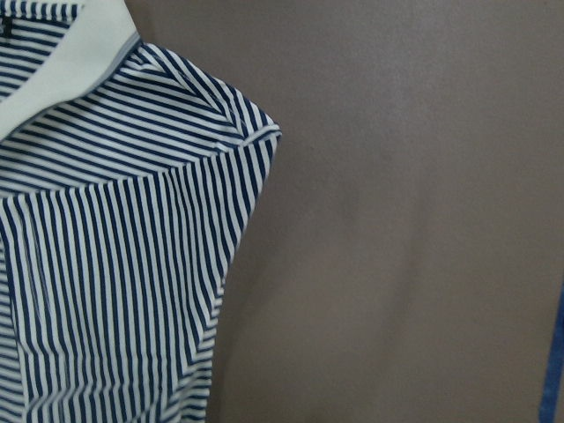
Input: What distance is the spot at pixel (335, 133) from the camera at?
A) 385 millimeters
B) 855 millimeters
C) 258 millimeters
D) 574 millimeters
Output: C
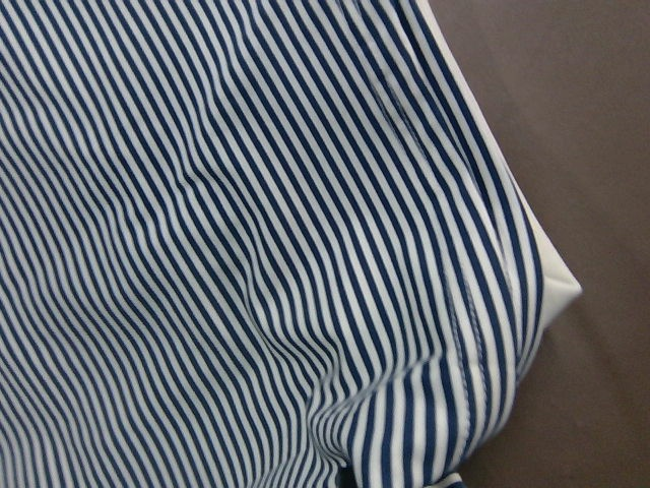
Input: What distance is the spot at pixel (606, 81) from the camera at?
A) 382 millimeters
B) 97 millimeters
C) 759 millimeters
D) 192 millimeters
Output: D
